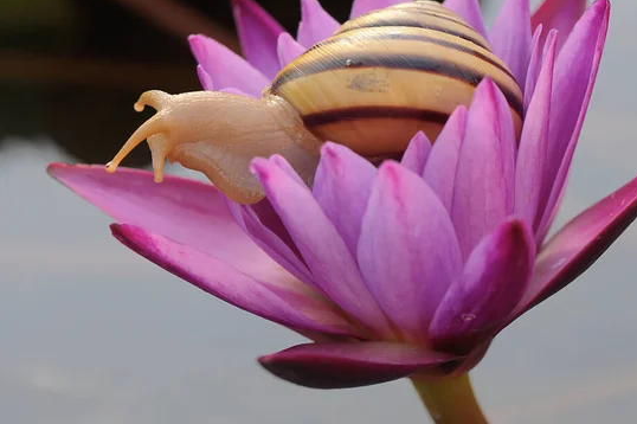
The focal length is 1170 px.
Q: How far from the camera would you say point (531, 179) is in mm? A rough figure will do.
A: 151
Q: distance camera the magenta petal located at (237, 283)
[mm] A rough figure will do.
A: 154
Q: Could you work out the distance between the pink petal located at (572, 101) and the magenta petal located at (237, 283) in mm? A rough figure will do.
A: 52
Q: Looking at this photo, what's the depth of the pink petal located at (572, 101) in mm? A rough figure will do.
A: 160
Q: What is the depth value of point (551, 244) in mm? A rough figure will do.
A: 162
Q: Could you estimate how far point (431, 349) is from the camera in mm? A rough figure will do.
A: 152
